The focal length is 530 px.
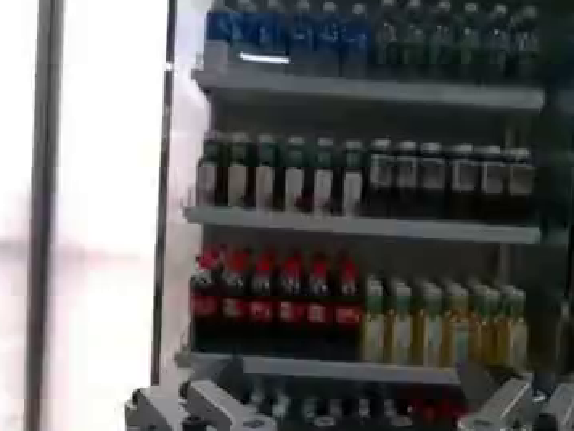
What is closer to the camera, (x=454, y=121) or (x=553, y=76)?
(x=553, y=76)

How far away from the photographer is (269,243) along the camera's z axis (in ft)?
5.373

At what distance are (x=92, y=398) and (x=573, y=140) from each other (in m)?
1.836

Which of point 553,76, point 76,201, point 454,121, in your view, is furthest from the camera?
point 76,201

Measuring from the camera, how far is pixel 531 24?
1.378 m

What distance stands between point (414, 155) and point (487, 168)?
0.192 meters

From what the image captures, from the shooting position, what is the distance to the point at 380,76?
1.390 metres

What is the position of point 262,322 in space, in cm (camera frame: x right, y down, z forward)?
(-5.8, 26.6, 131.6)

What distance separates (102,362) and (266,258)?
976 mm

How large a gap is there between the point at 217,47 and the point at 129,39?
2.436 feet

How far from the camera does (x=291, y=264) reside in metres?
1.378

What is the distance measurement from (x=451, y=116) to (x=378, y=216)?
38.5cm

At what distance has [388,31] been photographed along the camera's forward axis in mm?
1383

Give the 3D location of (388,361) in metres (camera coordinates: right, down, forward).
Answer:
(0.254, 0.364, 1.299)

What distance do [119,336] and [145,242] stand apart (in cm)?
37.0

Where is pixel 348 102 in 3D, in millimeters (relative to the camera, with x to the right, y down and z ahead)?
(165, -300, 1419)

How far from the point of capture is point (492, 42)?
1.347 metres

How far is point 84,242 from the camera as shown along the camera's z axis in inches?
79.46

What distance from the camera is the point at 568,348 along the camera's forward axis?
3.841 feet

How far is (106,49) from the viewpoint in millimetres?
2019

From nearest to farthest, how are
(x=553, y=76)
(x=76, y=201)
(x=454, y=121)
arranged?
(x=553, y=76) → (x=454, y=121) → (x=76, y=201)

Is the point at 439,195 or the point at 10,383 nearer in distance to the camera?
the point at 439,195

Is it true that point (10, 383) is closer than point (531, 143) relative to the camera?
No
